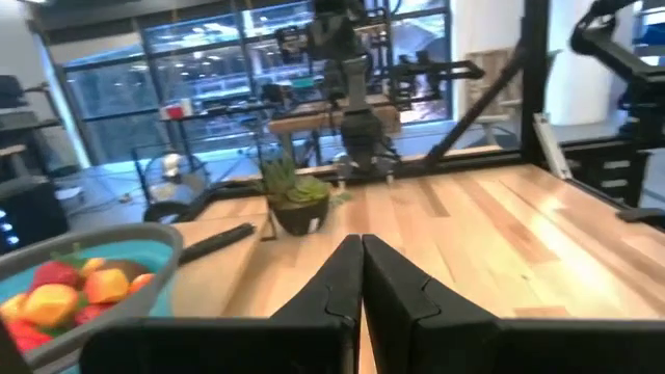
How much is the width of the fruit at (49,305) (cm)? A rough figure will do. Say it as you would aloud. three centimetres
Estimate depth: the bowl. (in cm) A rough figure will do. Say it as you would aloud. thirty-four centimetres
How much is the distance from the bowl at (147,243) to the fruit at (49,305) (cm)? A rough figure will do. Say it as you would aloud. ten centimetres
